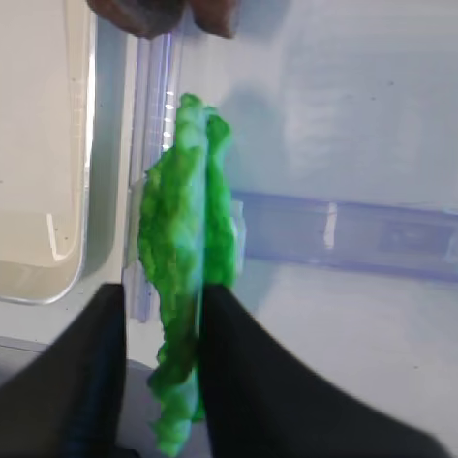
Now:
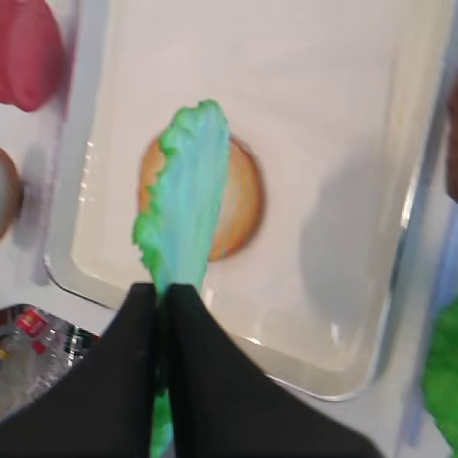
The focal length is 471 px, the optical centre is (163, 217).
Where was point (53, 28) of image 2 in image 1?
out of view
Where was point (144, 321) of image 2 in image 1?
on the gripper
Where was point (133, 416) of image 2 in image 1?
on the gripper
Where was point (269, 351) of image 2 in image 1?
out of view
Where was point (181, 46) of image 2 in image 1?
out of view
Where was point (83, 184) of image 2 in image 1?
out of view
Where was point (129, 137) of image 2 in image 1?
out of view
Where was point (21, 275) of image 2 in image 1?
out of view
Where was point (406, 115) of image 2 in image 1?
out of view
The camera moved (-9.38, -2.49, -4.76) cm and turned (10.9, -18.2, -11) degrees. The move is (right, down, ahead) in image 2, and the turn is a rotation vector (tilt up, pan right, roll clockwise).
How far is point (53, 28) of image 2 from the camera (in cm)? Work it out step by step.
Same point in image 1: out of view, so can't triangulate
Depth ≈ 38.5 cm
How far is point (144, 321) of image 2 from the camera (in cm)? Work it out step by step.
Same point in image 1: it moves with the camera, so can't triangulate
Depth ≈ 9.6 cm
